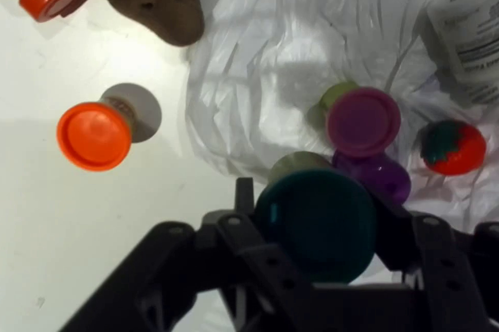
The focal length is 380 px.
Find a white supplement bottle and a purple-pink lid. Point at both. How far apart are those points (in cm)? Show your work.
White supplement bottle: pixel (473, 17), depth ≈ 24.5 cm
Purple-pink lid: pixel (362, 124), depth ≈ 26.3 cm
Gap across the image ≈ 9.4 cm
Depth gap = 26.3 - 24.5 = 1.8 cm
Total distance = sqrt(gap across the image^2 + depth gap^2) = sqrt(9.4^2 + 1.8^2) = 9.6 cm
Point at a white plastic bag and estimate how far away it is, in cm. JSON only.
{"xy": [317, 24], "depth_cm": 28.5}
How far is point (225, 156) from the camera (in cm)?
26.7
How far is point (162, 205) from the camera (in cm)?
34.7
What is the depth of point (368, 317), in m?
0.09
